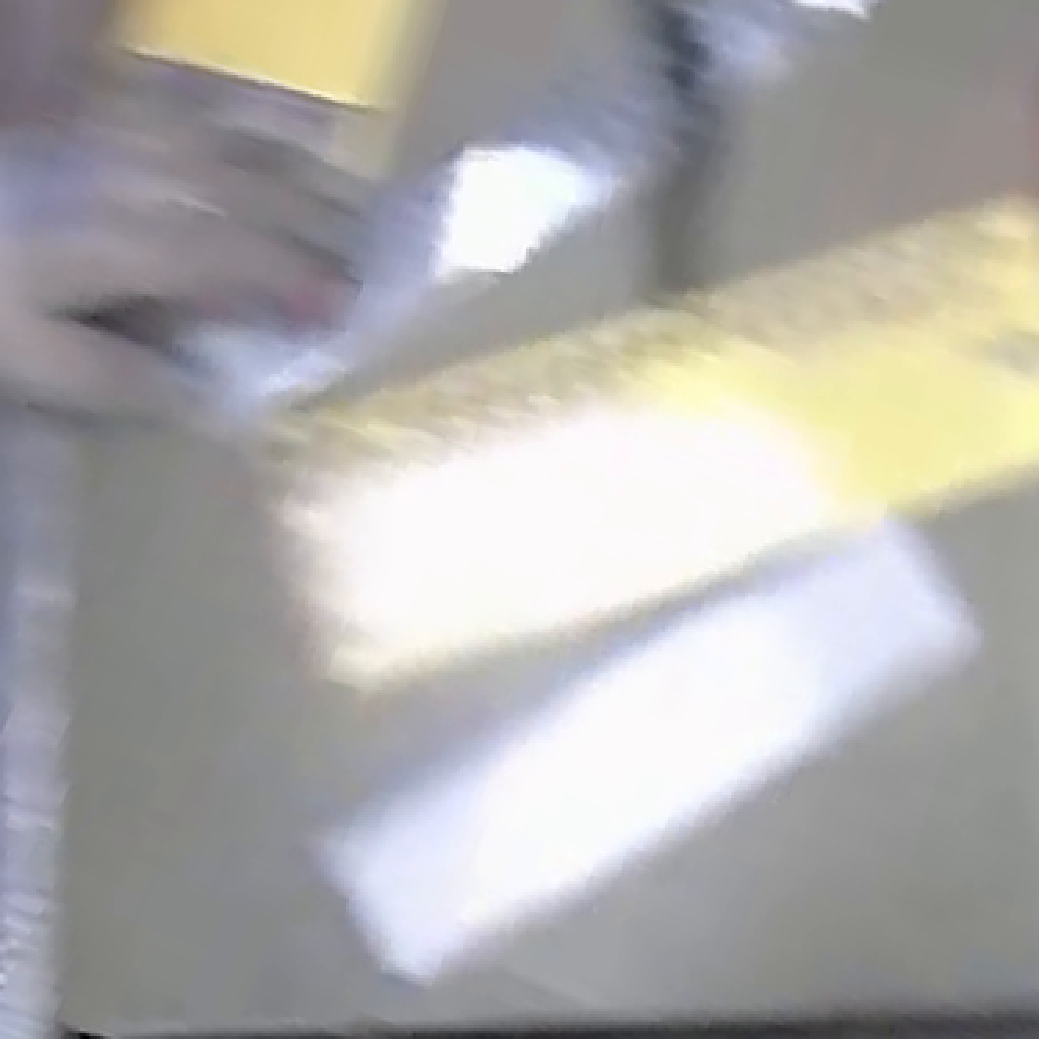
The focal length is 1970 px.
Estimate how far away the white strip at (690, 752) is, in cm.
59.8
